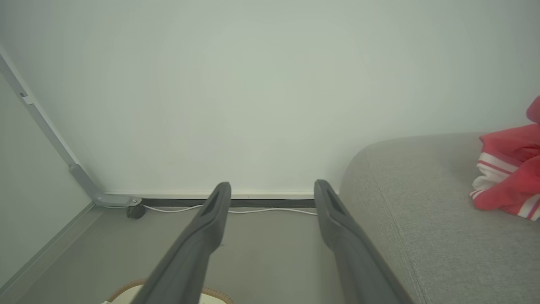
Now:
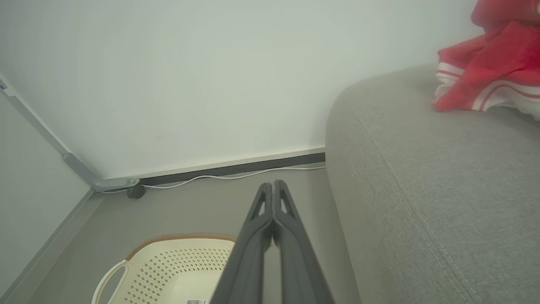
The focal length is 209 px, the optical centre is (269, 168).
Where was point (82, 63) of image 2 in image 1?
[103, 83]
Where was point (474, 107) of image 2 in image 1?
[521, 213]
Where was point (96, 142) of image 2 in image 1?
[105, 158]
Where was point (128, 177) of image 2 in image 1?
[130, 195]
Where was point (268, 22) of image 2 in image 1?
[294, 68]
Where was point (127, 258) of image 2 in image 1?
[110, 299]
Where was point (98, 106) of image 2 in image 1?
[112, 124]
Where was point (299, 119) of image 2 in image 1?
[313, 163]
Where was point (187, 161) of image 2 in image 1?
[192, 188]
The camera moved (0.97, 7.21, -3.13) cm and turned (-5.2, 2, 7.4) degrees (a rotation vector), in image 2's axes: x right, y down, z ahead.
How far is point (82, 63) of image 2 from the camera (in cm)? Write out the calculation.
In image 1: (103, 83)
Lens distortion: too large to triangulate
Estimated depth ≈ 58.9 cm
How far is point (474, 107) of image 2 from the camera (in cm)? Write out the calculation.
In image 1: (521, 213)
Lens distortion: too large to triangulate
Estimated depth ≈ 25.4 cm
